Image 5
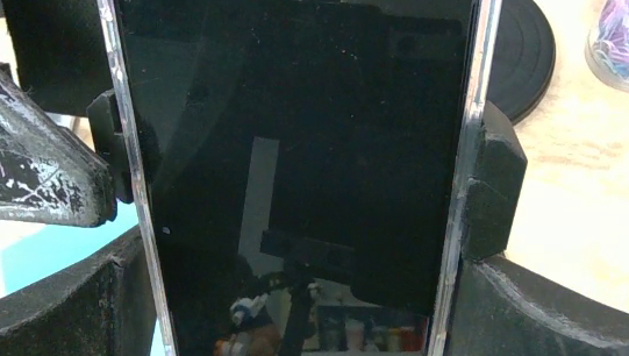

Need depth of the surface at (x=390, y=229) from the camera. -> approx. 11.3 cm
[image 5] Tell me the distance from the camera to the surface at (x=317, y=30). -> approx. 9.5 cm
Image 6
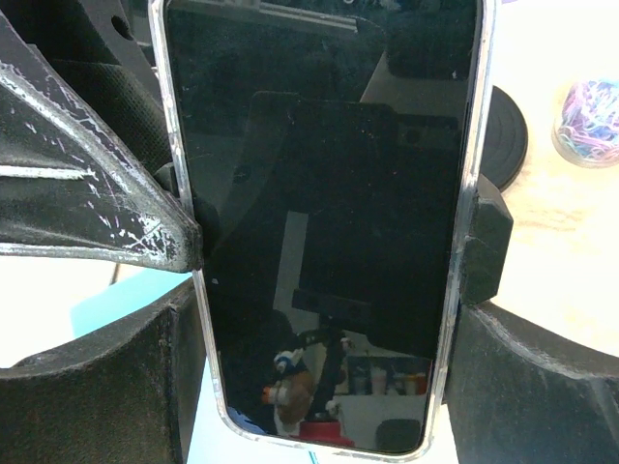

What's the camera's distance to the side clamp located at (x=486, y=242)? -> approx. 10.4 cm
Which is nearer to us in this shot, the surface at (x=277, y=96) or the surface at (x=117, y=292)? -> the surface at (x=277, y=96)
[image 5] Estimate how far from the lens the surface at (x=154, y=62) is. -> approx. 10.0 cm
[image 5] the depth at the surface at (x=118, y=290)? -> approx. 10.3 cm
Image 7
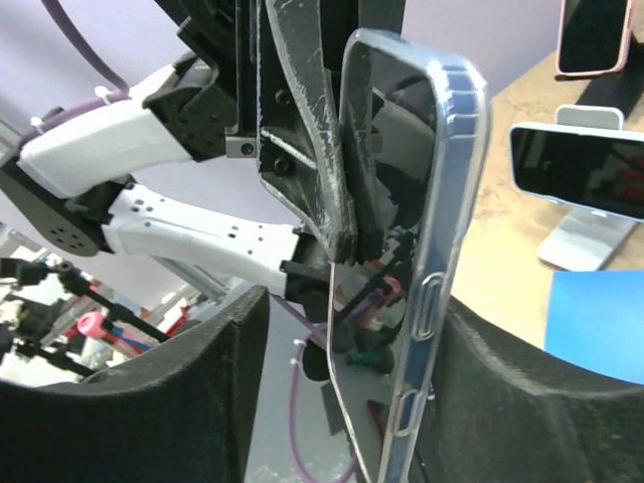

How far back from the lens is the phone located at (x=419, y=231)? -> approx. 10.0 cm
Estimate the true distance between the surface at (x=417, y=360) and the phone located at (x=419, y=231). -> approx. 3.8 cm
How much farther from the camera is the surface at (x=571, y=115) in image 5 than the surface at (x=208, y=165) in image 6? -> 20.7 cm
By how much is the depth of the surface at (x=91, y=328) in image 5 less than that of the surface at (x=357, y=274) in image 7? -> 6.6 cm
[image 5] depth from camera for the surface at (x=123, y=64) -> approx. 10.1 cm
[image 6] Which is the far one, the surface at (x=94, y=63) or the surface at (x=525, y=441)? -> the surface at (x=94, y=63)
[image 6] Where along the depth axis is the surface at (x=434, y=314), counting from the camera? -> approx. 11.1 cm
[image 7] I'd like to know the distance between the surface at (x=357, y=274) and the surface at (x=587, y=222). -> approx. 38.0 cm
